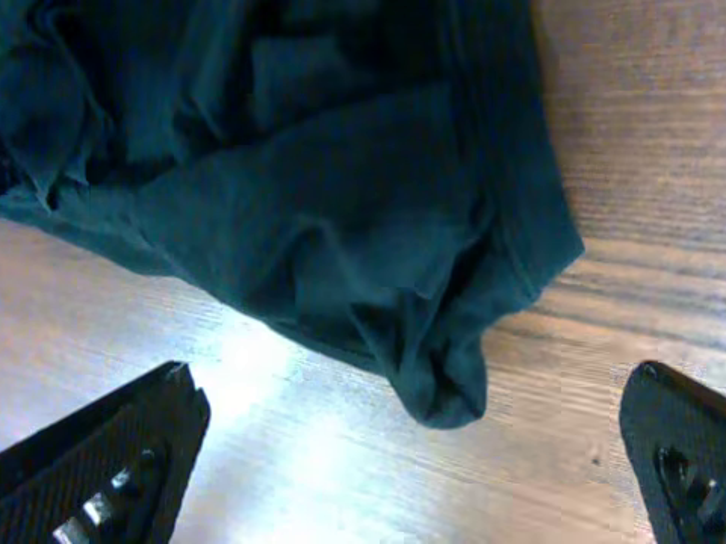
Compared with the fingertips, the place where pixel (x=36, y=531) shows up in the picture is lower.
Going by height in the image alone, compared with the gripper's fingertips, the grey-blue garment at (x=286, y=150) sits higher.
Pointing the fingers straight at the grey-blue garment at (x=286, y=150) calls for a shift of 3.7 cm left and 4.3 cm up.
